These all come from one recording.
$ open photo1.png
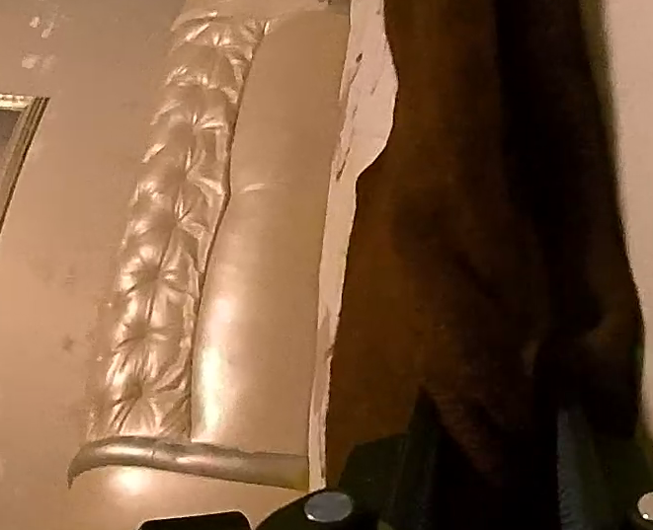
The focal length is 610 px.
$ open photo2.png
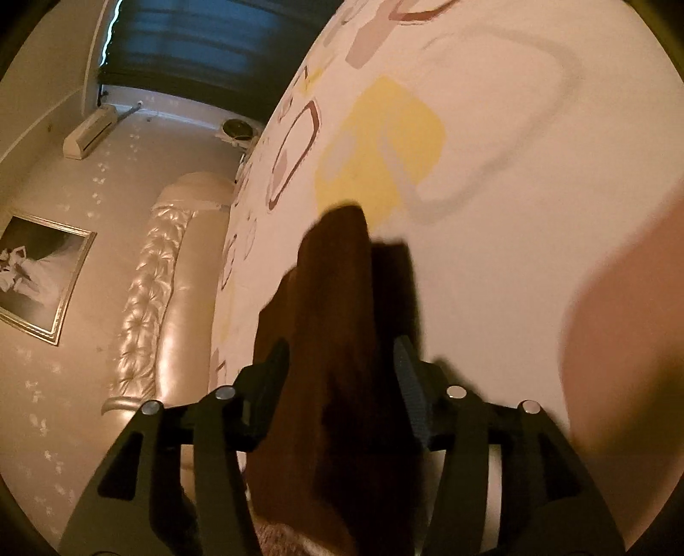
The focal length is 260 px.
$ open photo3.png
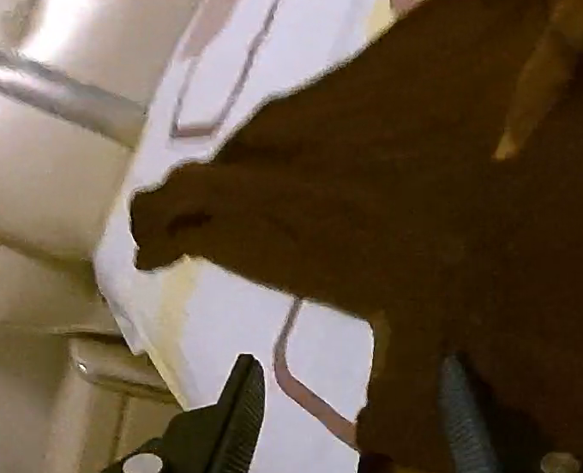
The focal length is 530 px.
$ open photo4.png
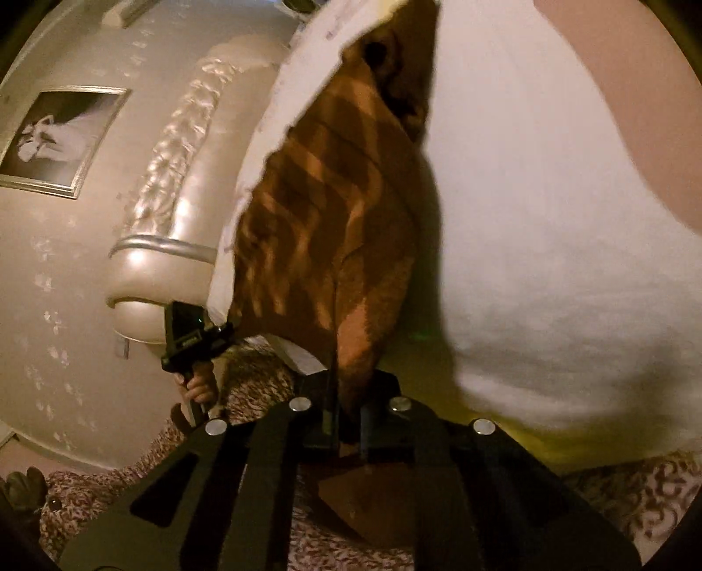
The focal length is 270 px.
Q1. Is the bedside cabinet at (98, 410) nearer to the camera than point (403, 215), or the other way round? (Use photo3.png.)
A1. point (403, 215)

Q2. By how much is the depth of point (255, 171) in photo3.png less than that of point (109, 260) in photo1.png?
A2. 1.42 m

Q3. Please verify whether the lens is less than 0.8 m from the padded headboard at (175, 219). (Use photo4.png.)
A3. no

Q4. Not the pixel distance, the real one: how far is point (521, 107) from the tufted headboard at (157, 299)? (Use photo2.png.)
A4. 1.50 m

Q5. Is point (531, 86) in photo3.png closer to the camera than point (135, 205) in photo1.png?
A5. yes

